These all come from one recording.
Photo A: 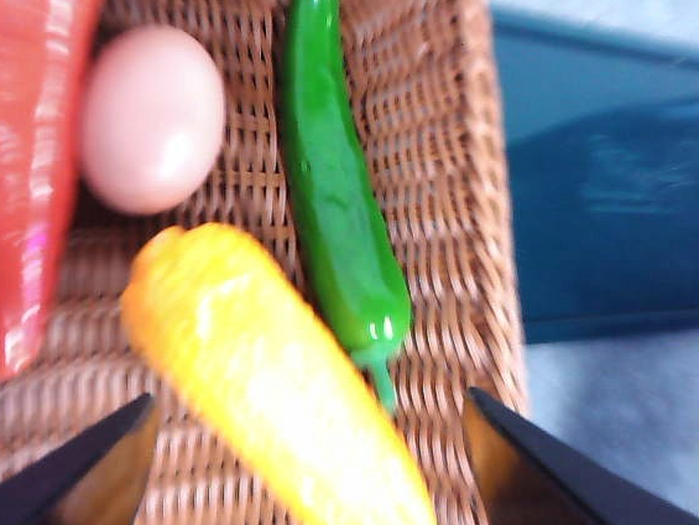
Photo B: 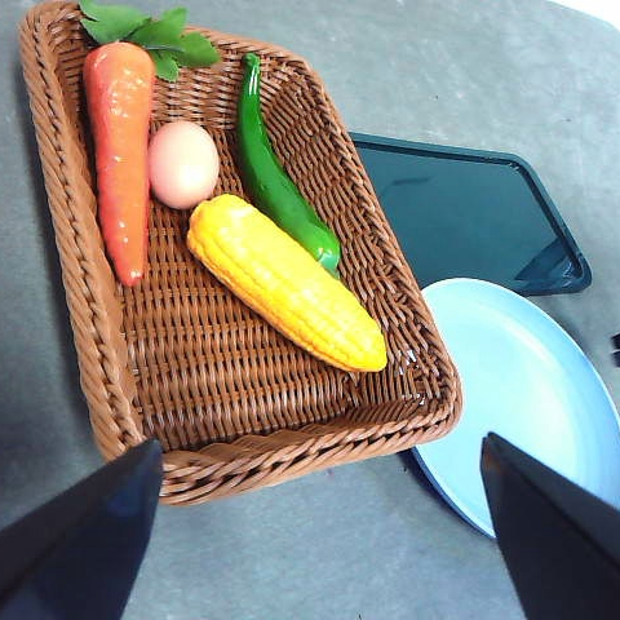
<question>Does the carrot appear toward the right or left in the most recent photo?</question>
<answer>left</answer>
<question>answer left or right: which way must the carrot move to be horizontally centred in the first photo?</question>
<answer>right</answer>
